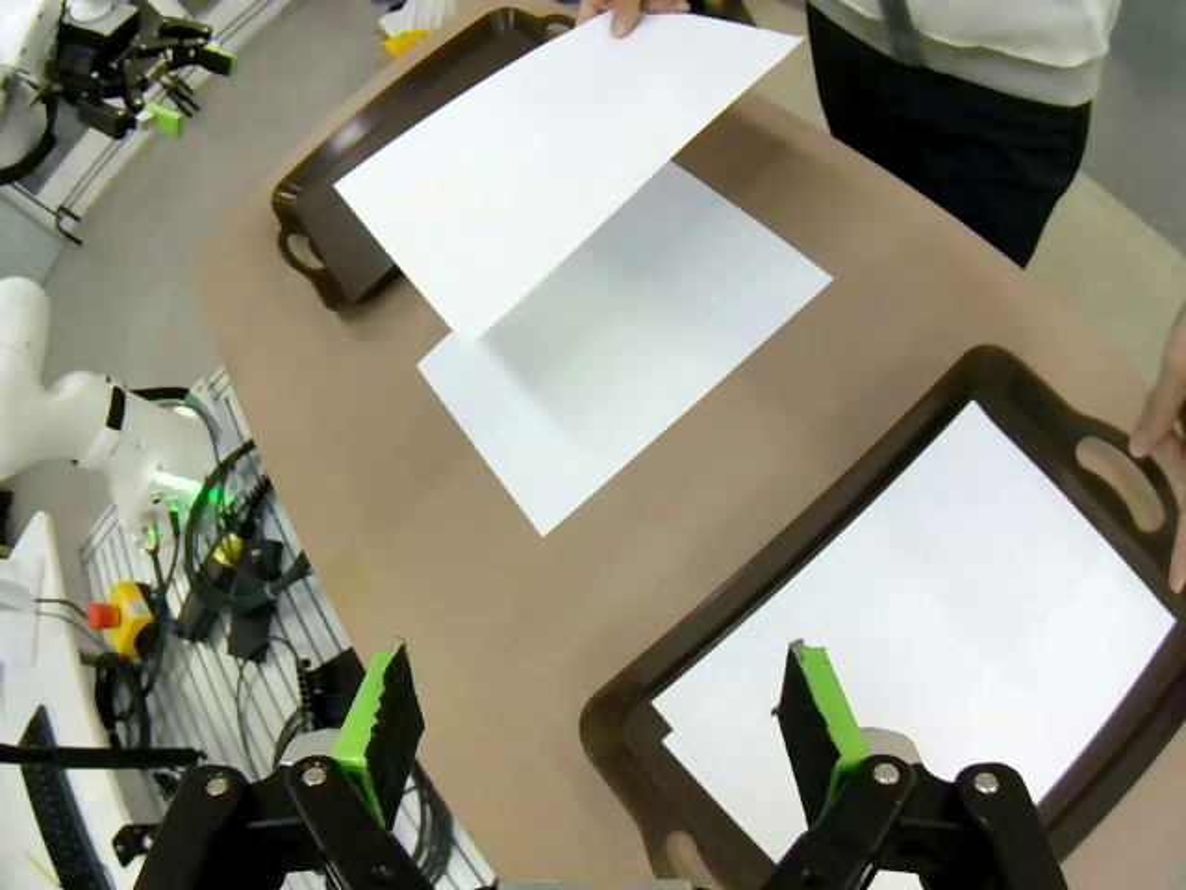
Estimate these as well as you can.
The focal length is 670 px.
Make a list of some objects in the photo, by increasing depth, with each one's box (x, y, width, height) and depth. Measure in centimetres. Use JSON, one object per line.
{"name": "brown tray", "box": [580, 347, 606, 543], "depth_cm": 41.5}
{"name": "brown tray", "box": [272, 7, 301, 305], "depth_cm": 68.8}

